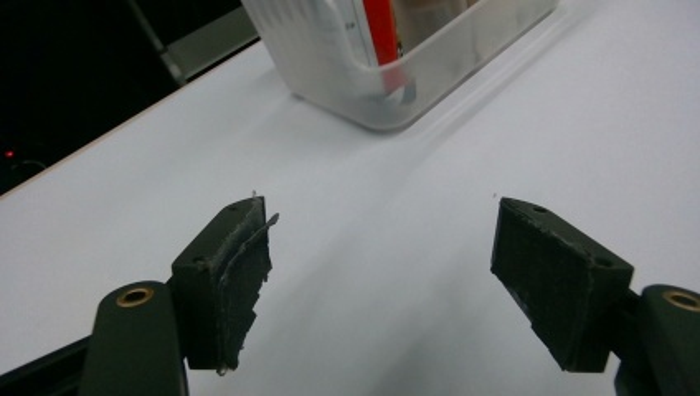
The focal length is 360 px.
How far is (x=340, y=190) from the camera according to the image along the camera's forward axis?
21.0 cm

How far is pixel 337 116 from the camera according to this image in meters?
0.263

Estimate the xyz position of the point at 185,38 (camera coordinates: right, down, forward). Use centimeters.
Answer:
(-68.2, -66.3, 147.8)

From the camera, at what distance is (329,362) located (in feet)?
0.476

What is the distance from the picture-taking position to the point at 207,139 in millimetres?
286

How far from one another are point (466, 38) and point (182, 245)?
216 millimetres

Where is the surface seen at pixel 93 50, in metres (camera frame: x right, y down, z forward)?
(-0.810, -0.467, 1.121)

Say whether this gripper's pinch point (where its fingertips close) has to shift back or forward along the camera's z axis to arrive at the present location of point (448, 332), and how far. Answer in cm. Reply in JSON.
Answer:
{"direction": "forward", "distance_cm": 2.9}

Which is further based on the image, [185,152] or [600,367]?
[185,152]

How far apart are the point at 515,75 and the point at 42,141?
1741 millimetres

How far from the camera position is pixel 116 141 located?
32.2 centimetres

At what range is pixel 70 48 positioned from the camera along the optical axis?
3.673 ft

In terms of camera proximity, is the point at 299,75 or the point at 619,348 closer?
the point at 619,348

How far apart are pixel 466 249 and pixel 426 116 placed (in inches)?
4.21

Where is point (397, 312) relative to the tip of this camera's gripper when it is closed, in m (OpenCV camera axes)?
(0.010, 0.041, 0.039)

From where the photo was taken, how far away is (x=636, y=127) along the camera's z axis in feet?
0.622

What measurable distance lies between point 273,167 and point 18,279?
176 mm

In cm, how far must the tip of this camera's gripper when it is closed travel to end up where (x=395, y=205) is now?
8.1

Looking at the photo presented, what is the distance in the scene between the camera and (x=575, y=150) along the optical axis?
18.9 centimetres

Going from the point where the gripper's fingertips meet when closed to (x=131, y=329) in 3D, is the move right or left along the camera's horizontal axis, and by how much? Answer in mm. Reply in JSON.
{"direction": "left", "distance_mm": 45}

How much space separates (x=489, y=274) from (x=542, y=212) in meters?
0.070

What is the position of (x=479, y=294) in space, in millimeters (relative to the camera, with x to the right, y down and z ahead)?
(54, 40, 150)

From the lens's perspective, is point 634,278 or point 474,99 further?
point 474,99

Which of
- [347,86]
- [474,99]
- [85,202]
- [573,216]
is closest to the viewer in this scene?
[573,216]

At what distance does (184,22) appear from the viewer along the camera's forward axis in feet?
5.020

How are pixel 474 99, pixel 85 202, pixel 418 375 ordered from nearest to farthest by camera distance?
pixel 418 375 → pixel 474 99 → pixel 85 202

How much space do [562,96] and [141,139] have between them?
32.9 cm
